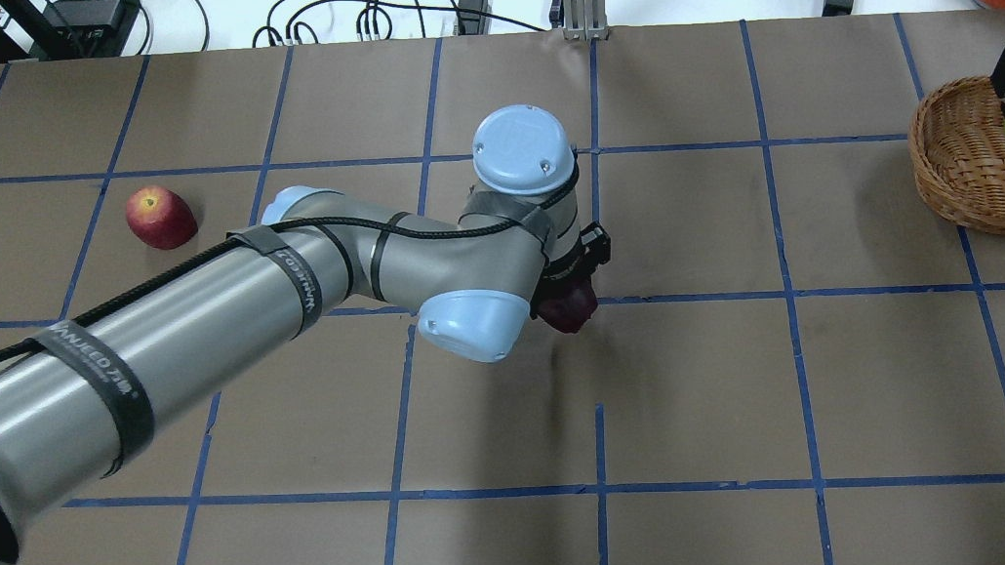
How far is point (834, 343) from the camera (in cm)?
84.3
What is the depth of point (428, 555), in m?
0.767
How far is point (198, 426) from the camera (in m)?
0.841
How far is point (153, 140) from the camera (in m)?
1.037
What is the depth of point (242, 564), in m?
0.772
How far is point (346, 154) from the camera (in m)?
1.003
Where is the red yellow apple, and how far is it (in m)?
(161, 219), 0.908 m
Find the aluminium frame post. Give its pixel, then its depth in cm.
(584, 13), 102.2 cm
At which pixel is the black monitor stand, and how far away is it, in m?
(81, 27), 1.227 m
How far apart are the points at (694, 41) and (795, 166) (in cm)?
26.8
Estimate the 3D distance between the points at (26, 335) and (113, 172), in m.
0.266
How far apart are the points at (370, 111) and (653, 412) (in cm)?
62.7
